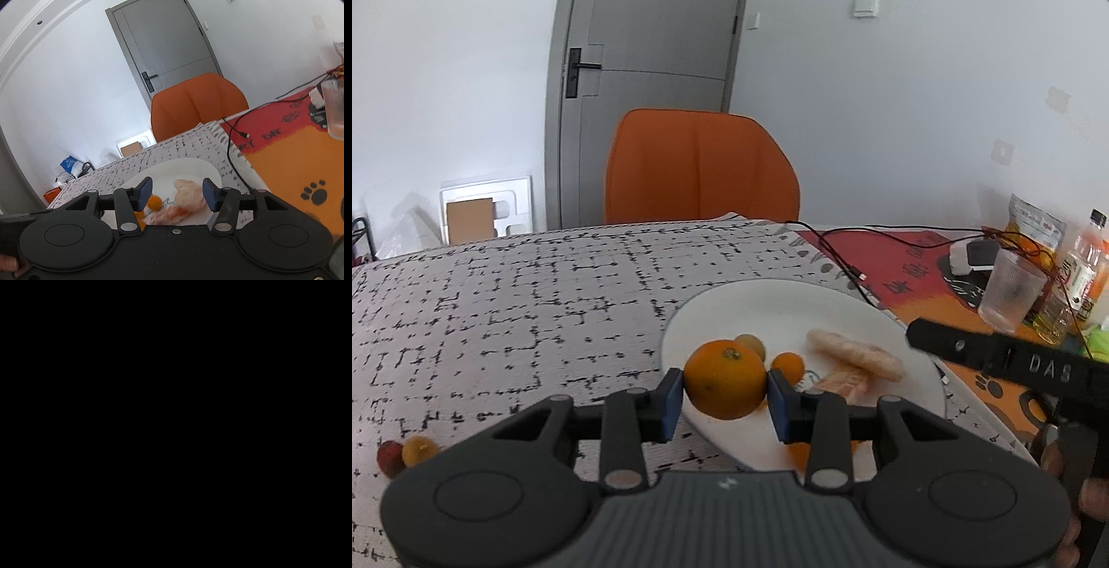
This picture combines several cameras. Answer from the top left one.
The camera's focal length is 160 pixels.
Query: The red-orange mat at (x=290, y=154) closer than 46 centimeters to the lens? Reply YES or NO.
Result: YES.
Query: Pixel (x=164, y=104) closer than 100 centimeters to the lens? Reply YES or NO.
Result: YES.
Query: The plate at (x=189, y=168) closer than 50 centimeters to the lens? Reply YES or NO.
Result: YES.
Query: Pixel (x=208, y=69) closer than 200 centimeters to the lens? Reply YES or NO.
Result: YES.
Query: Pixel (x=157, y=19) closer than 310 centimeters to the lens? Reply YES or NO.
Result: YES.
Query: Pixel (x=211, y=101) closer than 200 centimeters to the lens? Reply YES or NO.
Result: YES.
